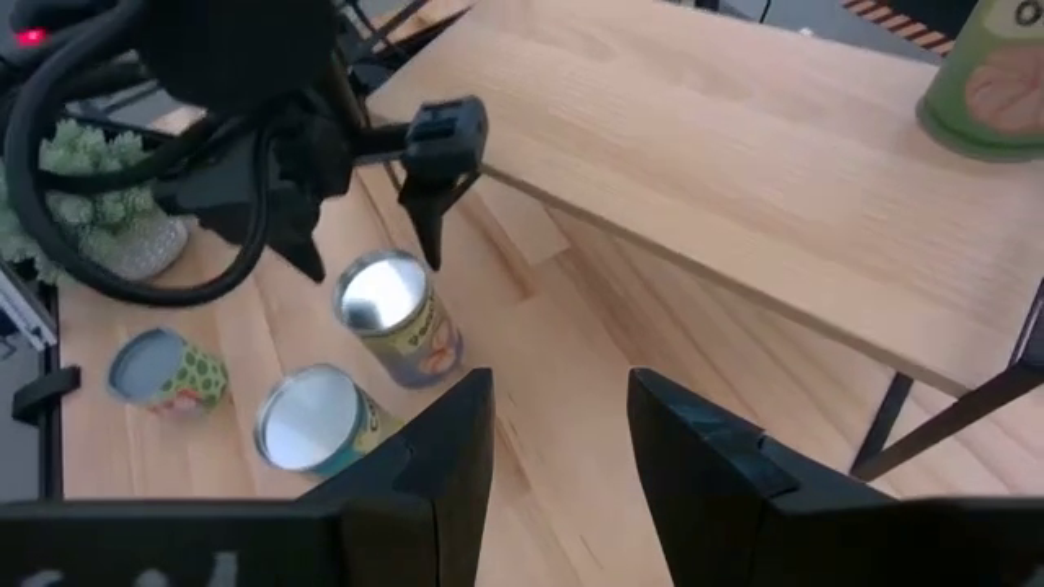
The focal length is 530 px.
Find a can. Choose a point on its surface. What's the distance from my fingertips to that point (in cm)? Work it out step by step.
Where the fingertips would meet: pixel (570, 385), depth: about 10.9 cm
Can: pixel (389, 308), depth: about 35.5 cm
Ahead = object depth - fingertip depth = 35.5 - 10.9 = 24.6 cm
Right of the fingertips: about -9.8 cm
Down from the fingertips: about -1.0 cm
Distance = sqrt(ahead^2 + right^2 + down^2) = sqrt(24.6^2 + (-9.8)^2 + (-1.0)^2) = 26.5 cm
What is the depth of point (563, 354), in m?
0.422
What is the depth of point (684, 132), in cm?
32.2
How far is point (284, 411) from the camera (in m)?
0.333
